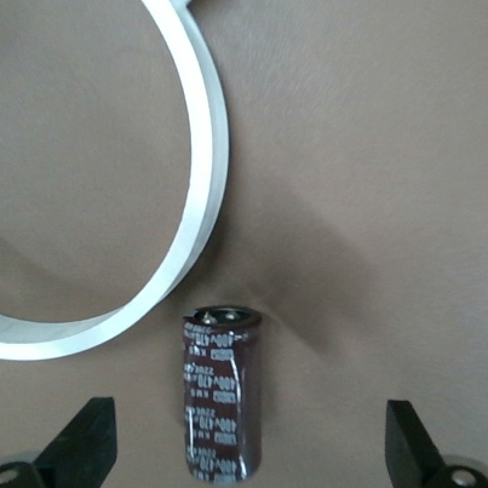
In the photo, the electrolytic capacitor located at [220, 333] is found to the left of the gripper.
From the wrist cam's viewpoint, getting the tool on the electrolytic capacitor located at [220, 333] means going up.
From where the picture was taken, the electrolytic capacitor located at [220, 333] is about 16 cm away.
